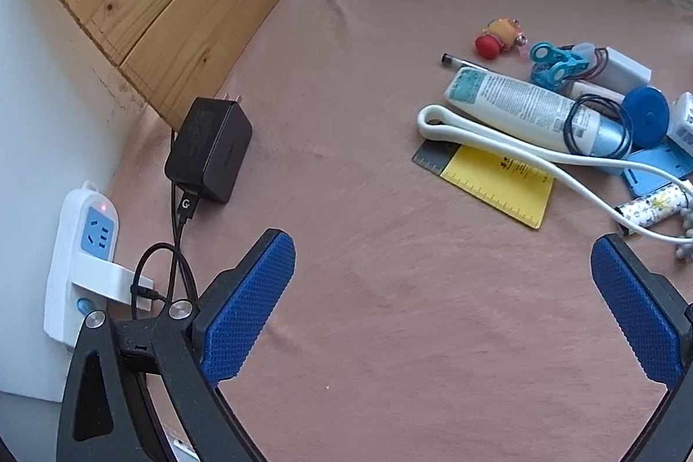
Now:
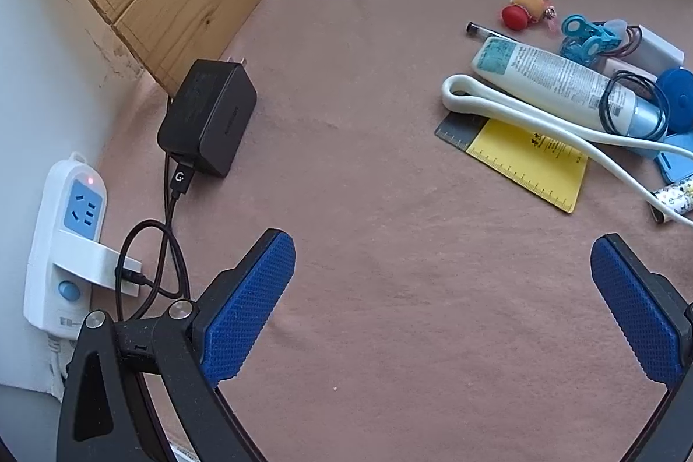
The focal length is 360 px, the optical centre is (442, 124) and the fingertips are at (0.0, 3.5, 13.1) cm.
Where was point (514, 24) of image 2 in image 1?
[487, 53]
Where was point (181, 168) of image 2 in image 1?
[187, 196]
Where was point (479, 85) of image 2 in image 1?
[451, 115]
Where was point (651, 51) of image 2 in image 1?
[618, 72]
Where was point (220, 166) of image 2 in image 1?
[221, 194]
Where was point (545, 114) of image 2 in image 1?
[512, 139]
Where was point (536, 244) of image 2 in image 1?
[503, 257]
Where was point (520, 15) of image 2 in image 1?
[492, 44]
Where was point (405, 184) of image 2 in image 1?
[383, 206]
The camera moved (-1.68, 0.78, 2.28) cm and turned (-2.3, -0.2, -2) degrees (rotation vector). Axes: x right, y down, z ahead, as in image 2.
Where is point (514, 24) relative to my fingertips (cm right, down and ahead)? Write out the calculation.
Same point in image 1: (487, 53)
Lens distortion: too large to triangulate
Depth by eye: about 27.3 cm
Right of the camera: about 5.7 cm
Down from the camera: about -7.9 cm
Offset = (right, down, depth) - fingertips = (5.7, -7.9, 27.3) - (0.0, 3.5, 13.1) = (5.7, -11.4, 14.2) cm
Between the fingers? no
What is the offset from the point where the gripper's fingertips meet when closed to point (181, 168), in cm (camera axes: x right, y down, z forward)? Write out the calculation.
Same point in image 1: (187, 196)
Lens distortion: too large to triangulate
Depth by eye: about 17.4 cm
Right of the camera: about -15.7 cm
Down from the camera: about 2.6 cm
Offset = (right, down, depth) - fingertips = (-15.7, 2.6, 17.4) - (0.0, 3.5, 13.1) = (-15.7, -0.9, 4.3) cm
Between the fingers? no
